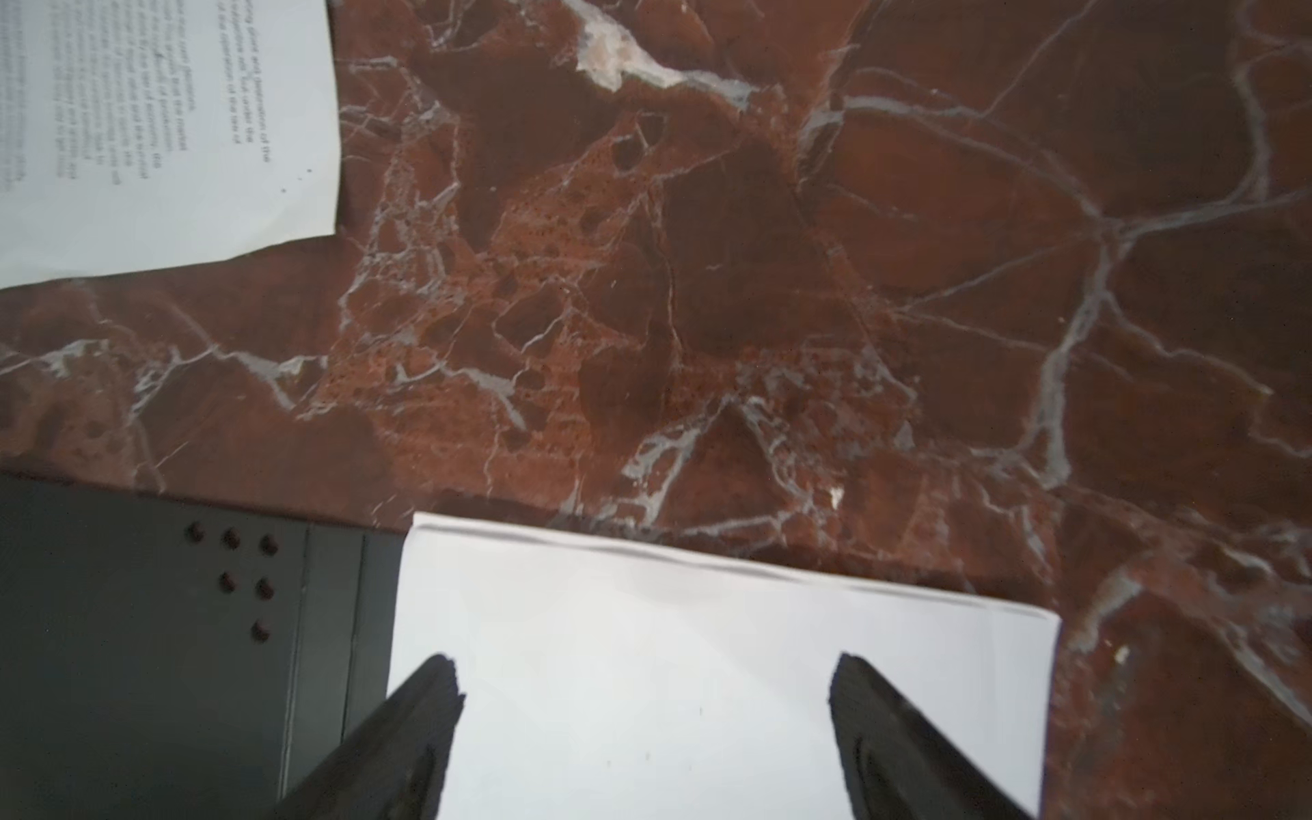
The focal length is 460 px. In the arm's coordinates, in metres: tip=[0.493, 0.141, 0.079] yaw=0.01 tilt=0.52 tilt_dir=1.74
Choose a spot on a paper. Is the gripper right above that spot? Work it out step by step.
Paper: at (644, 664)
Spot straight below the gripper: (650, 580)
Offset right in the picture: about -0.002 m
Offset up in the picture: about -0.027 m
Picture right, in the arm's axes = (cos(yaw), sin(yaw)) = (cos(0.01), sin(0.01)) = (1.000, 0.010)
Picture up, in the arm's axes = (-sin(yaw), cos(yaw)) = (-0.010, 1.000)
Move = offset right * picture right + offset up * picture up = -0.002 * (1.000, 0.010) + (-0.027) * (-0.010, 1.000) = (-0.002, -0.027) m
Goal = tip + move = (0.493, 0.141) + (-0.002, -0.027) = (0.491, 0.114) m
Distance to move = sqrt((-0.002)^2 + (-0.027)^2) = 0.027 m
Lined up (within 0.02 m)? 0.027 >= 0.02, so no
